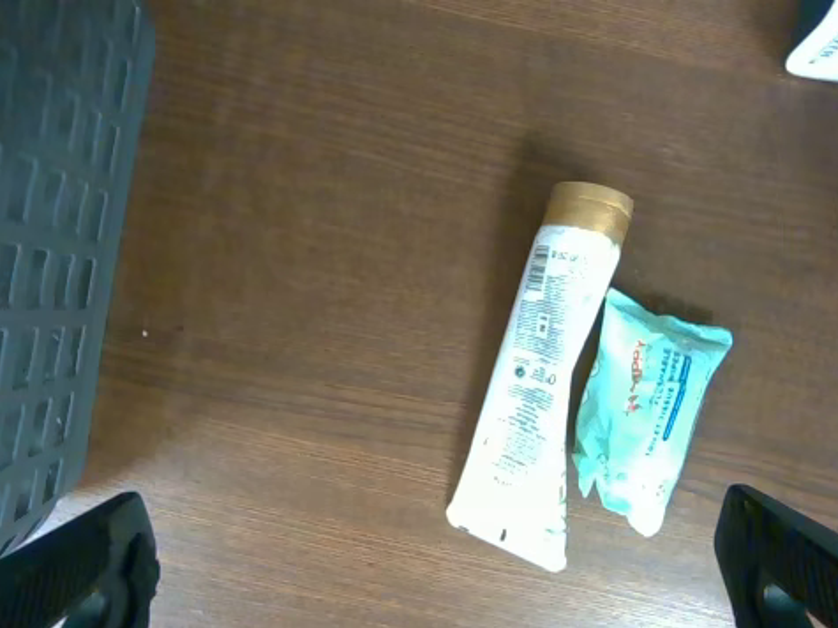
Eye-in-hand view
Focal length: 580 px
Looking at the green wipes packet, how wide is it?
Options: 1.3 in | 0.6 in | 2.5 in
2.5 in
